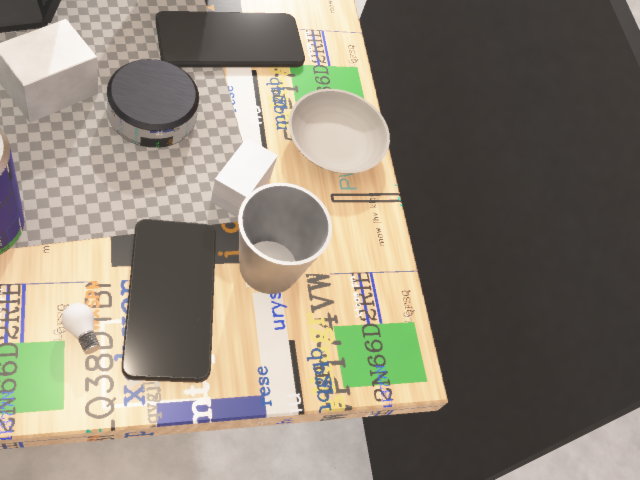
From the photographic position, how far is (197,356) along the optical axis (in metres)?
0.61

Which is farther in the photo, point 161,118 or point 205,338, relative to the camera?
point 161,118

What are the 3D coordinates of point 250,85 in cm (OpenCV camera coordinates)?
(-7.2, -16.0, 77.5)

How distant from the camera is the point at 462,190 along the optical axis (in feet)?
3.51

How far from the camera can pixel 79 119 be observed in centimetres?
70.6

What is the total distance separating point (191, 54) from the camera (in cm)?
76.6

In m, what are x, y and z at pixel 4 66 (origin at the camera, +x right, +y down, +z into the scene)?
(-0.280, -0.154, 0.664)

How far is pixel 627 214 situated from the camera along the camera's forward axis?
28.78 inches

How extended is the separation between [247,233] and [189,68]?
0.22m

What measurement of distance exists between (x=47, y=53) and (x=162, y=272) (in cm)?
22.5

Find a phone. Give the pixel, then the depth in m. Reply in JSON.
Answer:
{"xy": [170, 302], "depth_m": 0.629}

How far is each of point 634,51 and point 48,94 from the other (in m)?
0.55

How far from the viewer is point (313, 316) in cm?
66.3

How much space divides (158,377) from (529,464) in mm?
1164

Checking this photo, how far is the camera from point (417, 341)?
675 millimetres

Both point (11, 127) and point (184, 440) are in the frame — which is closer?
point (11, 127)

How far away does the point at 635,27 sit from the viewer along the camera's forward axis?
0.74 meters

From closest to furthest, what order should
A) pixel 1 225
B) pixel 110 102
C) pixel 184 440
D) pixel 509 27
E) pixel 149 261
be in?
pixel 1 225 → pixel 149 261 → pixel 110 102 → pixel 509 27 → pixel 184 440

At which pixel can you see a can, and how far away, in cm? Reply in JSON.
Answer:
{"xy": [152, 103], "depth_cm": 69.1}
